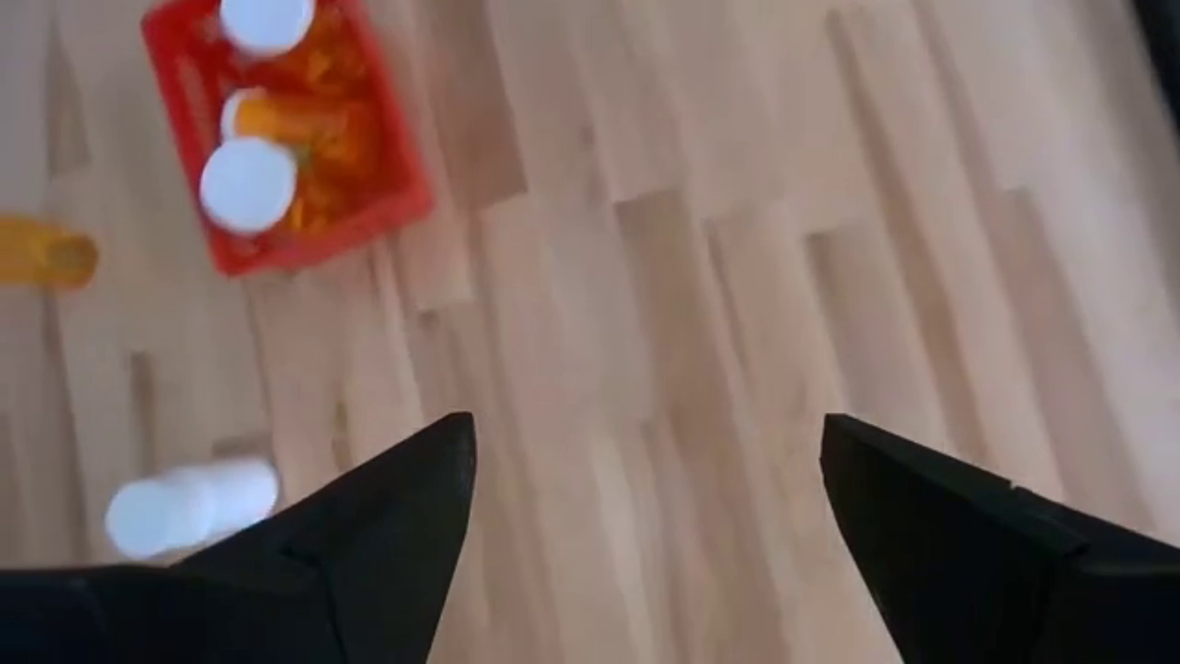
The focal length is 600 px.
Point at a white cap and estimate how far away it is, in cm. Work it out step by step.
Pixel: (251, 168)
Opposite edges: (243, 234), (253, 138)
Apparent size = √((253 − 243)² + (234 − 138)²) = 97 px
Actual size ≈ 4.6 cm
Depth = focal length × actual size ÷ apparent size = 600 × 4.6 ÷ 97 = 28.5 cm
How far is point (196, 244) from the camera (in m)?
0.362
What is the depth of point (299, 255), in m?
0.309
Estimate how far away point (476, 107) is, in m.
0.343
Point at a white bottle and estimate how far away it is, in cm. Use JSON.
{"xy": [174, 509], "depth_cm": 27.7}
